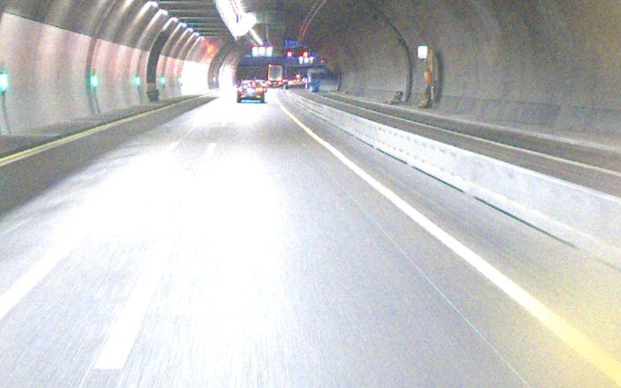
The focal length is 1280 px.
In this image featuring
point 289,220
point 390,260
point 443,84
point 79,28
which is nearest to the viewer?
point 390,260

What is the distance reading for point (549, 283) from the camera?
10131mm

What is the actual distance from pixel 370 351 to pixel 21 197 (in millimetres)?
10156

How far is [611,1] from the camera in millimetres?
35346

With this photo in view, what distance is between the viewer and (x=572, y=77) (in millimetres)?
41428

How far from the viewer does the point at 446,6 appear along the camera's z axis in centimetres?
5958

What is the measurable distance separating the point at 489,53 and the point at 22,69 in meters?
25.3

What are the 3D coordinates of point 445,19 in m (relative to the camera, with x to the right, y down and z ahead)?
(6.59, -8.08, 62.24)

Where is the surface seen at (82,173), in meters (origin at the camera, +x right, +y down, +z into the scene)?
(-3.70, -0.31, 20.77)

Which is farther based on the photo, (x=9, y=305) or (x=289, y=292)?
(x=289, y=292)

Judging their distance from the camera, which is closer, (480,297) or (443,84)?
(480,297)

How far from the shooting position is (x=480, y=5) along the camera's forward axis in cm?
5251

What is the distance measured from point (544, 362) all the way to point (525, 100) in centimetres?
4146

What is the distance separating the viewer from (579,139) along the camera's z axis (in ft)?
114

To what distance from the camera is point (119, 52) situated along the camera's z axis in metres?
60.9

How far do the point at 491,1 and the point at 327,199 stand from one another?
34.3 metres

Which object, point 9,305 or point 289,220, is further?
point 289,220

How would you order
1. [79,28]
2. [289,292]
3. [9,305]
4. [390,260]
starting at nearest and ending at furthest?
[9,305] < [289,292] < [390,260] < [79,28]

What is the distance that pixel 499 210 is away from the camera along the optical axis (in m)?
15.8

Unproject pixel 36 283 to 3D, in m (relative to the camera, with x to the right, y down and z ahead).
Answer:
(-2.08, 0.65, 9.76)

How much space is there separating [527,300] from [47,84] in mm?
32665

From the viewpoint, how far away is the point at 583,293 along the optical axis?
9.71m

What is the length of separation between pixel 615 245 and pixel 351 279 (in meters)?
2.50
